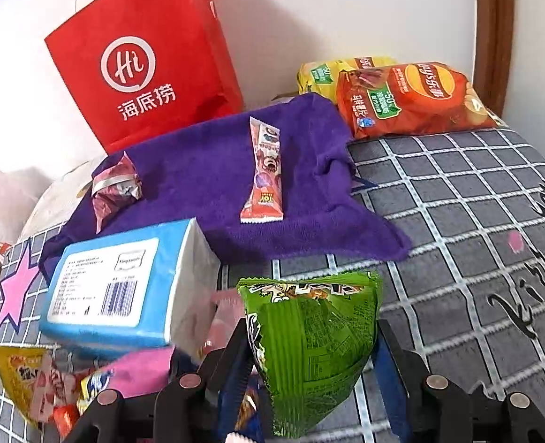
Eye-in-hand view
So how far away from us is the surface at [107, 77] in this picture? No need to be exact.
About 32 cm
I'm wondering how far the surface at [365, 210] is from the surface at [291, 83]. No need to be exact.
About 36 cm
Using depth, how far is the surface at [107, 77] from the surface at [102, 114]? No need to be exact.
About 6 cm
